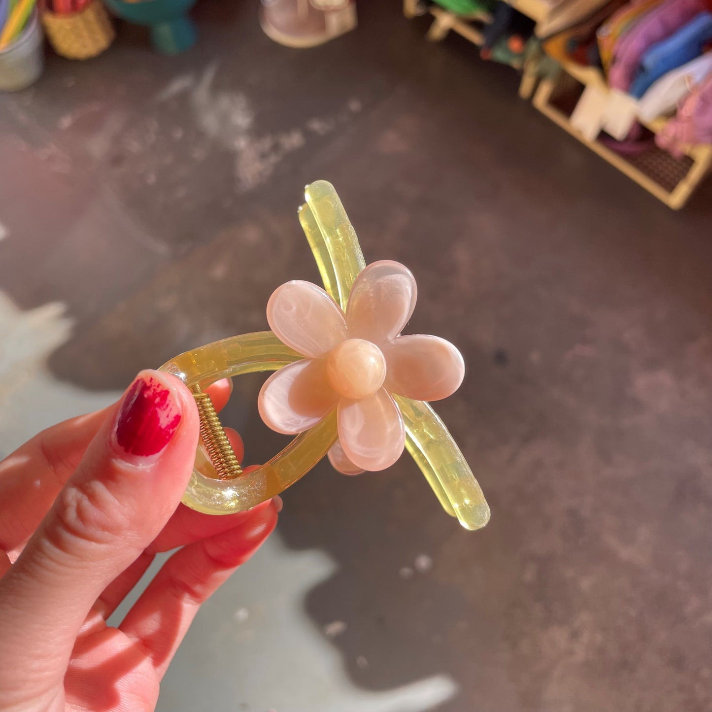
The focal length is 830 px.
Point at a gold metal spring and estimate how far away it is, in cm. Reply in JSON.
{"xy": [216, 439], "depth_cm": 19.1}
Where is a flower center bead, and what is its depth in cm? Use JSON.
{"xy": [356, 369], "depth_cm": 16.9}
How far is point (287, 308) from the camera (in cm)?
17.2
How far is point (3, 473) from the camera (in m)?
0.230
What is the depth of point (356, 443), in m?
0.172
